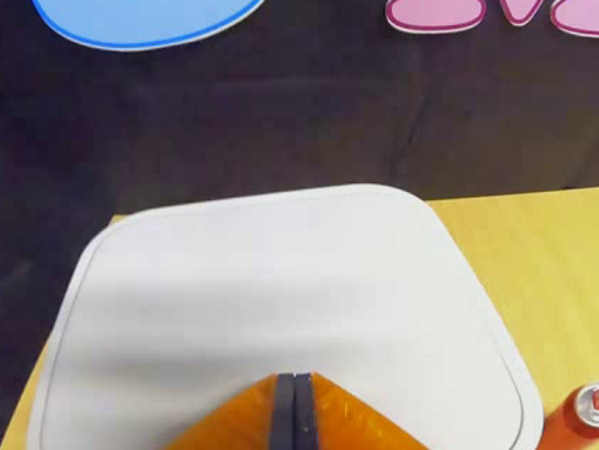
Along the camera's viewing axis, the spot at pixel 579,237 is 60.3 centimetres out.
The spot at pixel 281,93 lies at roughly 51.5 centimetres from the camera.
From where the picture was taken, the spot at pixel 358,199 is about 26.5 centimetres away.
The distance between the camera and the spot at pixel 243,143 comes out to 57.7 centimetres.
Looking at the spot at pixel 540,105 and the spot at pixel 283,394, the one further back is the spot at pixel 540,105.
